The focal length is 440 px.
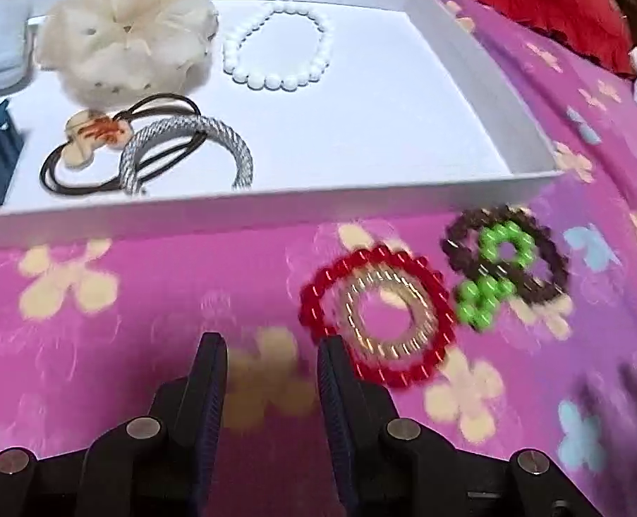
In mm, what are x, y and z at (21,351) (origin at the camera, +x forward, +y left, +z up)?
(133, 110, -36)

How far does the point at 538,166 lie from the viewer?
0.729ft

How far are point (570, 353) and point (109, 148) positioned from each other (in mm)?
247

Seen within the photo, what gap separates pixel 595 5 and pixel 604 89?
12.1 centimetres

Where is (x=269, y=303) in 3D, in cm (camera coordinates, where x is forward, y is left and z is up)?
(16.8, 1.9, -1.8)

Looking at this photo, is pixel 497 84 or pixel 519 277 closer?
pixel 519 277

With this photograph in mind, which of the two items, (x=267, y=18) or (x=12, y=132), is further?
(x=267, y=18)

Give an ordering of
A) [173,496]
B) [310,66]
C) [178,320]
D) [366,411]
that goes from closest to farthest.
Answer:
[173,496]
[366,411]
[178,320]
[310,66]

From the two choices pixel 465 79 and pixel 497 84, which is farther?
pixel 465 79

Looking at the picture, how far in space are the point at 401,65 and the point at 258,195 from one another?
177mm

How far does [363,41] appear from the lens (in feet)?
0.912

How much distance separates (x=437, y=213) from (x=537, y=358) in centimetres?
8.7

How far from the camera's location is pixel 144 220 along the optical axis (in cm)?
15.6

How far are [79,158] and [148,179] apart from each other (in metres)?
0.035

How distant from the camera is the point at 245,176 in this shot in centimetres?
19.0

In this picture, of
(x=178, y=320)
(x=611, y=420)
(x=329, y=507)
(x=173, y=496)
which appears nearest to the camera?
(x=173, y=496)

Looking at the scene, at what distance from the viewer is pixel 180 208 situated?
15.5cm

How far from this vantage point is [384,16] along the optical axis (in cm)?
30.6

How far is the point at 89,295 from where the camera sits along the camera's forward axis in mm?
151

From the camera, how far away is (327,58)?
249mm

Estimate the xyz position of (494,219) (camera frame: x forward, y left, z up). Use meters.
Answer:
(0.211, -0.091, 0.019)

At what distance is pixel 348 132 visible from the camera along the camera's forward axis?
224mm
